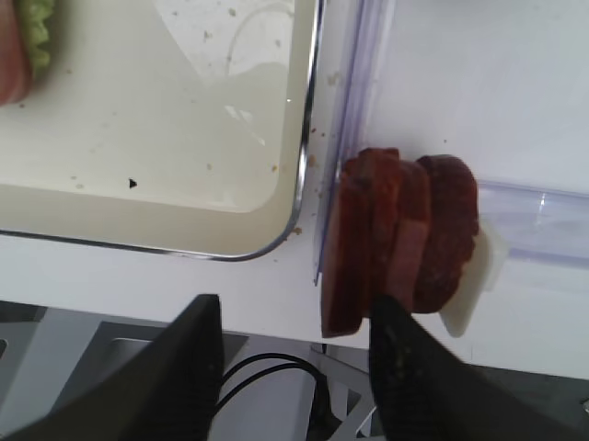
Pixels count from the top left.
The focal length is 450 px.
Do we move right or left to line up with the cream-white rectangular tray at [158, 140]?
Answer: In the photo, the cream-white rectangular tray at [158, 140] is found to the left of the gripper.
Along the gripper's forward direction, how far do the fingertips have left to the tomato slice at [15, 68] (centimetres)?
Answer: The forward distance from the fingertips along the gripper's axis to the tomato slice at [15, 68] is 7cm.
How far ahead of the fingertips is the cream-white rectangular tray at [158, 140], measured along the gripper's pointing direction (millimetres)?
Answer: The approach depth from the fingertips to the cream-white rectangular tray at [158, 140] is about 89mm.
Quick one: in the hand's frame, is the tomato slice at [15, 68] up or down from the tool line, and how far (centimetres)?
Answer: The up/down offset of the tomato slice at [15, 68] from the tool axis, in the gripper's frame, is 6cm up.
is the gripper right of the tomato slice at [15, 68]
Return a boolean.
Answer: true
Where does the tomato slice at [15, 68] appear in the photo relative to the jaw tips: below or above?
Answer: In the photo, the tomato slice at [15, 68] is above the jaw tips.
